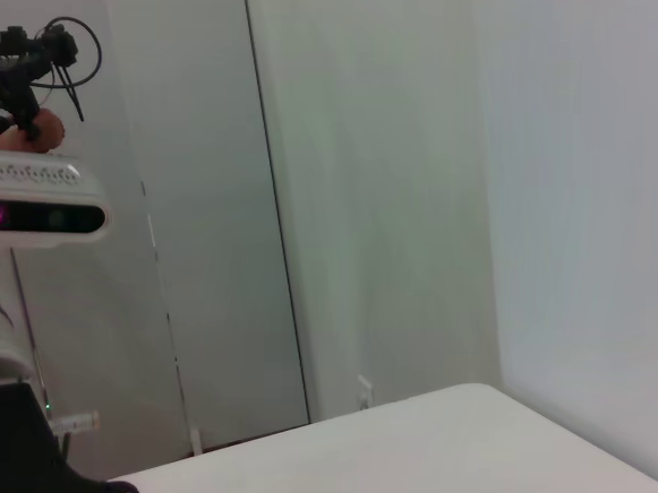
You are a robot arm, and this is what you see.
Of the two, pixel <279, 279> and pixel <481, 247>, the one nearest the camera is pixel <481, 247>.
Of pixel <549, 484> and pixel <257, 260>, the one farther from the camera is pixel <257, 260>.
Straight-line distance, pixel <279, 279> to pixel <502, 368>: 139.5 centimetres.
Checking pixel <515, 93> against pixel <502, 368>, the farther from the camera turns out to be pixel <502, 368>.
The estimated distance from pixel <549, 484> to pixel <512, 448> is 7.2 centimetres.
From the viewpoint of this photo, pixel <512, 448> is 67.7 centimetres away.
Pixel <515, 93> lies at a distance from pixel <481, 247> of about 38.4 centimetres.
